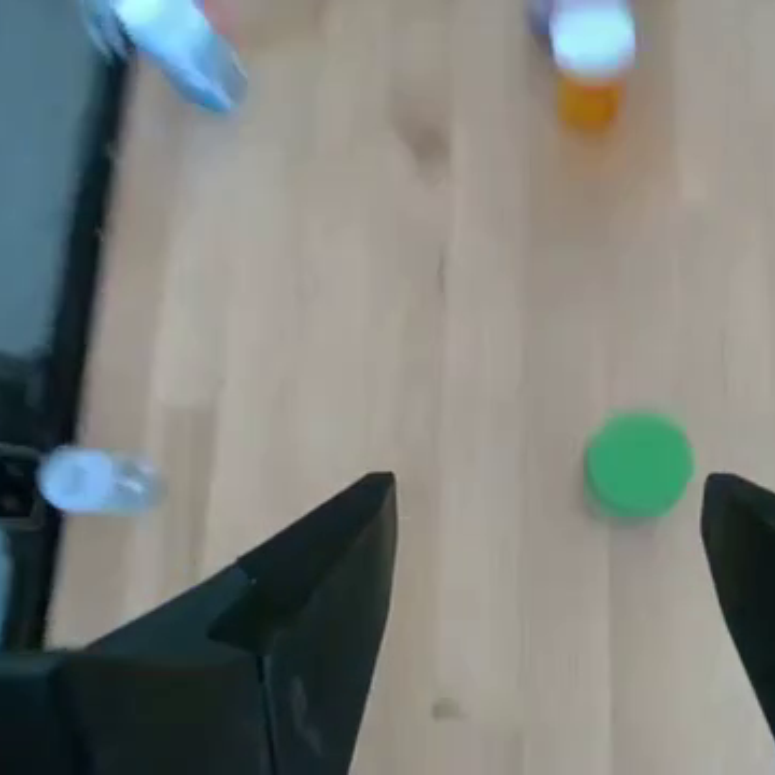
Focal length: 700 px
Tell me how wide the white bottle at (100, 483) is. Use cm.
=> 3.2 centimetres
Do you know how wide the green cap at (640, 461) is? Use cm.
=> 4.5 centimetres
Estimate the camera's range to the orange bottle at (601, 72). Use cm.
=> 38.2 centimetres
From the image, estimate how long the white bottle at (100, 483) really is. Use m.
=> 0.066 metres
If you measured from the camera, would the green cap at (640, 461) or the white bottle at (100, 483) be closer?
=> the green cap
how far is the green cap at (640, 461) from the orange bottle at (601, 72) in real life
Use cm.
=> 22.2 centimetres
